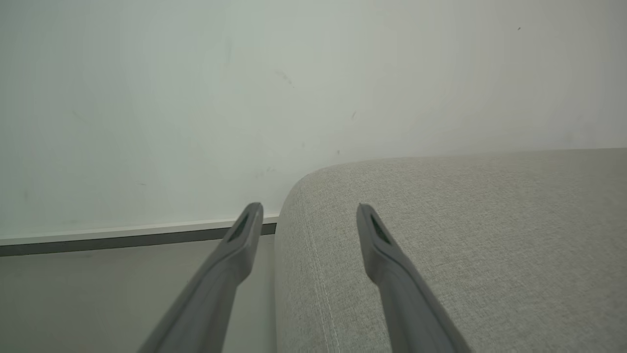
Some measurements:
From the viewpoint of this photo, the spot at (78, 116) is 46.7 cm away.
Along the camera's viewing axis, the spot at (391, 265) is 7.5 cm out.
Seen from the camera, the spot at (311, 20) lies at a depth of 44.6 cm.
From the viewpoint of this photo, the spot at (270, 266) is 61.5 cm away.
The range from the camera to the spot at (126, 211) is 60.3 cm.
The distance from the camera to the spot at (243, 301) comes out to 54.0 cm.
